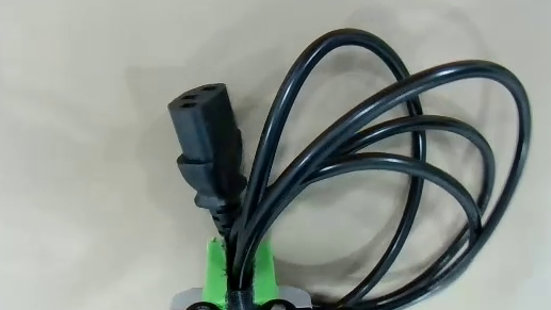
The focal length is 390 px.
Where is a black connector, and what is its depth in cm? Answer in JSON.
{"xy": [208, 133], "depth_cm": 12.0}
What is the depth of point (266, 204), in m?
0.128
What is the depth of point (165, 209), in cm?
16.1
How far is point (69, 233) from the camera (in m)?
0.163
